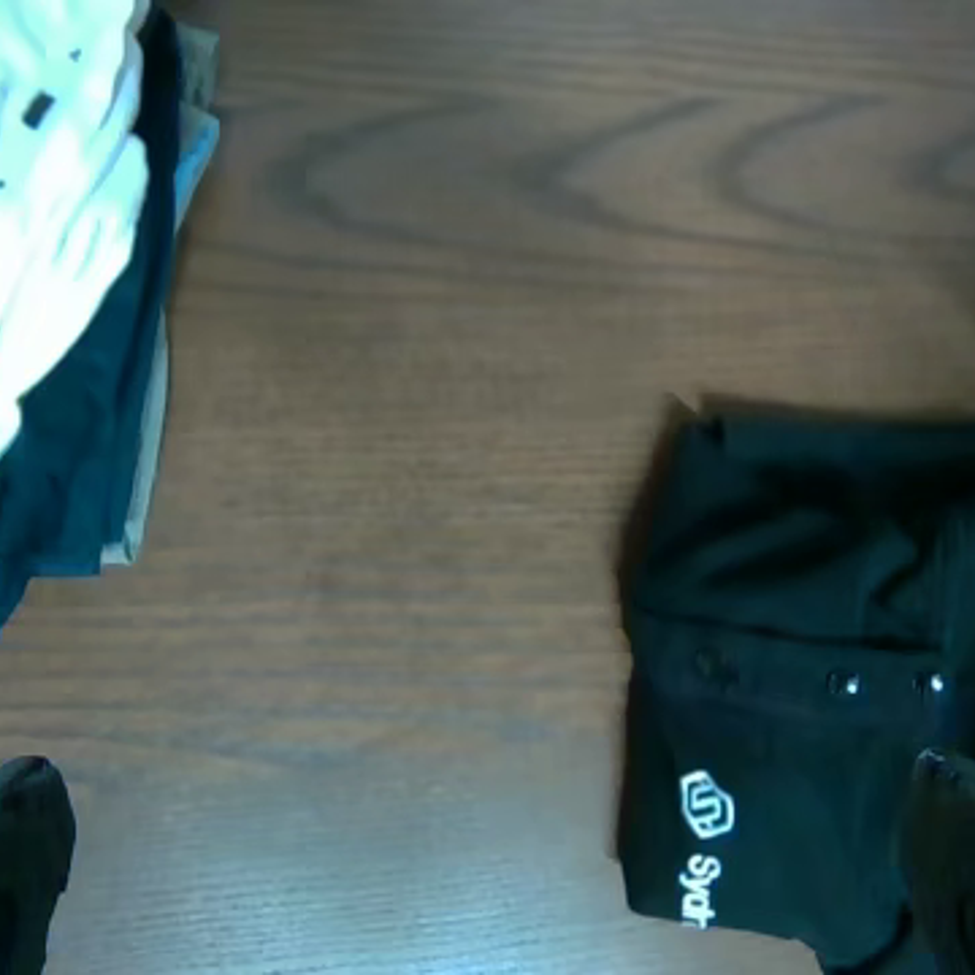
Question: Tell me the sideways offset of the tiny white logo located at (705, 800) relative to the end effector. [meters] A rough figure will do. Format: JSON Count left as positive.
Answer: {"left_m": -0.09}

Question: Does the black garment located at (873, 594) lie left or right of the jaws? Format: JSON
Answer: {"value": "right"}

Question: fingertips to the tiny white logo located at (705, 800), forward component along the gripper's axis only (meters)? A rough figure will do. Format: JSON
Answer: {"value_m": 0.19}

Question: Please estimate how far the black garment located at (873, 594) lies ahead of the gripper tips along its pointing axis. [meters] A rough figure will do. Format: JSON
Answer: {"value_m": 0.23}

